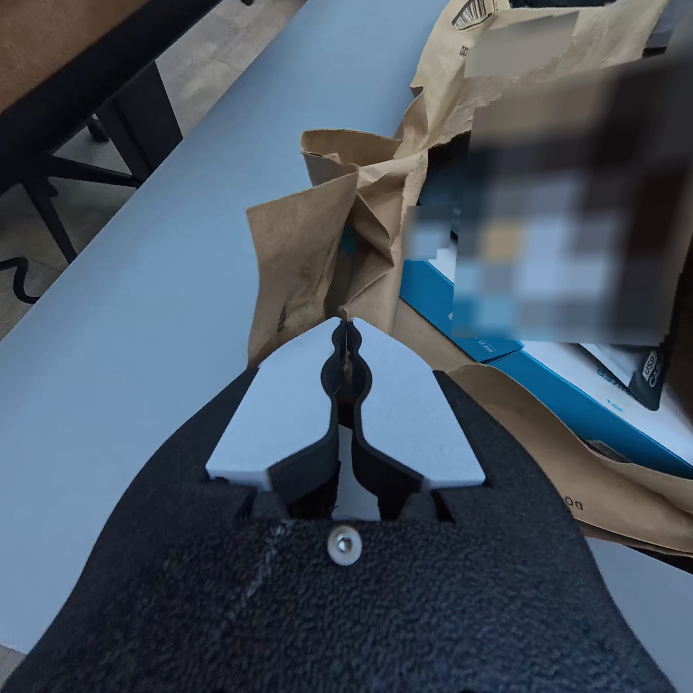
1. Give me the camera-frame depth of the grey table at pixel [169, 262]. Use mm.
213
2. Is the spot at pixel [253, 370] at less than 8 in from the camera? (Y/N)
Y
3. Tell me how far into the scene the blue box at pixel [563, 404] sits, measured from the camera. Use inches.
7.5
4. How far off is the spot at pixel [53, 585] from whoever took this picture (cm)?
14.9
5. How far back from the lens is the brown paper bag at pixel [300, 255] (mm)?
106
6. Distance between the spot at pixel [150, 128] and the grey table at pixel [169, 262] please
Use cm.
20.8
